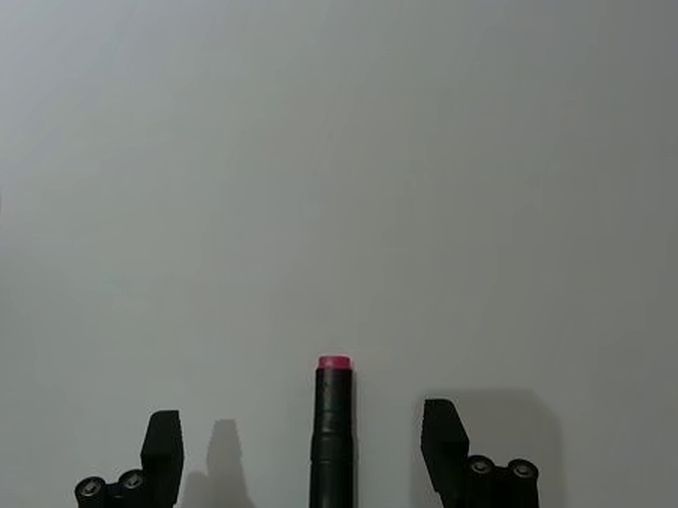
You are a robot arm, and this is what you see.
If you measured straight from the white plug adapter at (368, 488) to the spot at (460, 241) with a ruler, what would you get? I can't see the white plug adapter here.
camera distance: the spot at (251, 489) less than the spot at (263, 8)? yes
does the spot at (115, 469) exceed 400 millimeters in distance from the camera no
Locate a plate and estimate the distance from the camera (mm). I can't find the plate in this picture.
